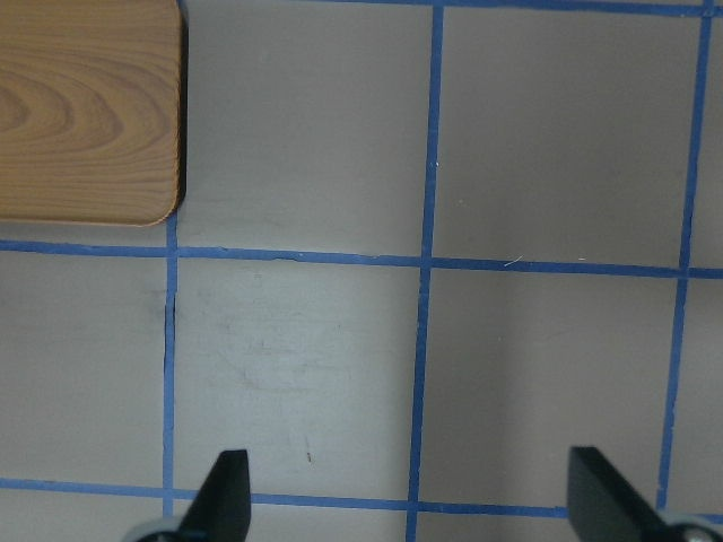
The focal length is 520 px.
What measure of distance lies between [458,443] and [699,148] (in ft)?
1.171

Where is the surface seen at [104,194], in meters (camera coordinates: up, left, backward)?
(0.071, 0.246, -0.491)

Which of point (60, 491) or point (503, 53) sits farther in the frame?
point (60, 491)

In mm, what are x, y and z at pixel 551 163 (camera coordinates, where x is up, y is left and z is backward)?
(99, -172, -485)

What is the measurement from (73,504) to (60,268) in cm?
23.6

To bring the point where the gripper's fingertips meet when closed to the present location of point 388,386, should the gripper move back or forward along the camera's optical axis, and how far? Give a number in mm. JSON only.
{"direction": "forward", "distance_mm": 342}

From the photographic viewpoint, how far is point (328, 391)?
0.504 m

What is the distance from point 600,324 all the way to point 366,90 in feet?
1.019

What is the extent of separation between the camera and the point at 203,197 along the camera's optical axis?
0.493 metres

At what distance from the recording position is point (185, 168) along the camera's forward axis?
0.492 metres

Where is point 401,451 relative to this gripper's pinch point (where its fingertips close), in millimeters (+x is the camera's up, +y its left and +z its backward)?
(-117, -22, -347)

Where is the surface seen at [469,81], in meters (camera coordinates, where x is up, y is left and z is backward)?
(0.173, -0.095, -0.481)

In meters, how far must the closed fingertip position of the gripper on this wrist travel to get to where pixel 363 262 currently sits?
0.341

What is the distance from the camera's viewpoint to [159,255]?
49.8cm

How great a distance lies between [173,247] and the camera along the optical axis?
49.7 centimetres

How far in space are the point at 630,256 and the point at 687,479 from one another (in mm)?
225

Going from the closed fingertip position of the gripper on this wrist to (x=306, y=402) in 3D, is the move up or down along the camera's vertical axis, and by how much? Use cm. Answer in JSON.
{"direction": "down", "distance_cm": 7.0}

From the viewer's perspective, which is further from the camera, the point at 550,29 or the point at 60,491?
the point at 60,491

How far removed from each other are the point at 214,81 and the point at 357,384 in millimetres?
315

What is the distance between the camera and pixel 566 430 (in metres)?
0.503

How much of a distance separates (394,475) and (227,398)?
0.179 metres

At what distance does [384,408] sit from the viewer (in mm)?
504

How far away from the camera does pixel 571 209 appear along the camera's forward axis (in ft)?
1.600

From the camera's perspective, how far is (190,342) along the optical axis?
503 mm

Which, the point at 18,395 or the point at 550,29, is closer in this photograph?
the point at 550,29
